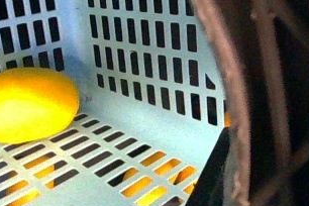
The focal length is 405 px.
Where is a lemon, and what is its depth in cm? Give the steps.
Location: (24, 103)
Endpoints: (14, 68), (30, 142)
Size in the image = sqrt((30 - 14)^2 + (142 - 68)^2) = 76 px
Actual size: about 5.5 cm
Depth = focal length * actual size / size in the image = 405 * 5.5 / 76 = 29.3 cm
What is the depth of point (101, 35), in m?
0.335
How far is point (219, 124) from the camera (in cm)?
28.0
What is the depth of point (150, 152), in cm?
29.9
